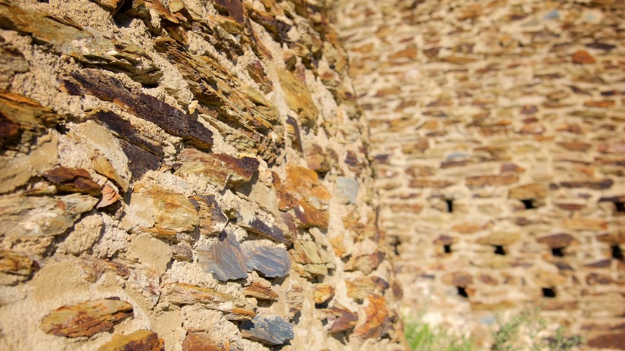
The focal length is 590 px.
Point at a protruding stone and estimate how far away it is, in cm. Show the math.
Position in the image: (86, 318)
Edges: (41, 327), (132, 308)
Size in pixels = √((132 − 41)² + (327 − 308)²) = 93 px
True size ≈ 14.5 cm
Distance from the camera = focal length × true size / size in pixels = 590 × 14.5 / 93 = 92.0 cm
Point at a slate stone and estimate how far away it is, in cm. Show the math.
Position in the image: (145, 107)
Edges: (74, 72), (211, 141)
Size in pixels = √((211 − 74)² + (141 − 72)²) = 153 px
True size ≈ 29.7 cm
Distance from the camera = focal length × true size / size in pixels = 590 × 29.7 / 153 = 114.5 cm
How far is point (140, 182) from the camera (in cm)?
108.5
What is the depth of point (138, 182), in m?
1.083
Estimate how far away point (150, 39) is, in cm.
118.2
